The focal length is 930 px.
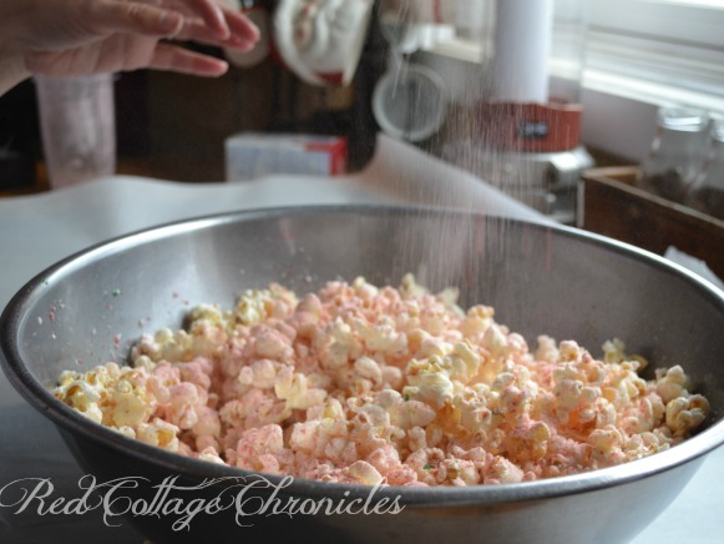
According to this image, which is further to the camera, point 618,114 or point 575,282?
point 618,114

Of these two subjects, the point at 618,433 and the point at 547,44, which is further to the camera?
the point at 547,44

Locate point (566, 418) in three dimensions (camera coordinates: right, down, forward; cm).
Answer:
(14, 10, 63)

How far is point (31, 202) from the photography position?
1241 millimetres

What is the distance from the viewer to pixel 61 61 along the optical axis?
1.00 m

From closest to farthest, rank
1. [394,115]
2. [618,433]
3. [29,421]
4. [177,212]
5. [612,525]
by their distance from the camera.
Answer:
[612,525] < [618,433] < [29,421] < [177,212] < [394,115]

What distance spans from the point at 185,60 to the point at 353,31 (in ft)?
1.82

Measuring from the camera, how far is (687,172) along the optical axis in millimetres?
1100

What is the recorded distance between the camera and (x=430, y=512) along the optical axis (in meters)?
0.44

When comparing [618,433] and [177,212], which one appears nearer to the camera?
[618,433]

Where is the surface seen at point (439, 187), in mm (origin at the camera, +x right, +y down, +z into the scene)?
(96, -105, 1162)

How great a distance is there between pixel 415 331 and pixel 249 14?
1053 millimetres

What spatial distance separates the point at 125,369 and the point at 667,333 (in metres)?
0.43

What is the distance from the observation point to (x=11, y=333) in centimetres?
60

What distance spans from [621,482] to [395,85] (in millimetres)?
1161

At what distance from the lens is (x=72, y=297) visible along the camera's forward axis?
741mm

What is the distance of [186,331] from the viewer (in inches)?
34.1

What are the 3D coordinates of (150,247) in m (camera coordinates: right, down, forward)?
(-0.19, -0.02, 0.83)

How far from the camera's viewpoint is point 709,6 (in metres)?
1.33

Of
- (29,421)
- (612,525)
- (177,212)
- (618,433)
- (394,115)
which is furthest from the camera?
(394,115)

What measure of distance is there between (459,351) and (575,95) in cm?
79

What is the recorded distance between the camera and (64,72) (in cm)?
102

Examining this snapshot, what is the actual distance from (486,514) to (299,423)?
23 centimetres
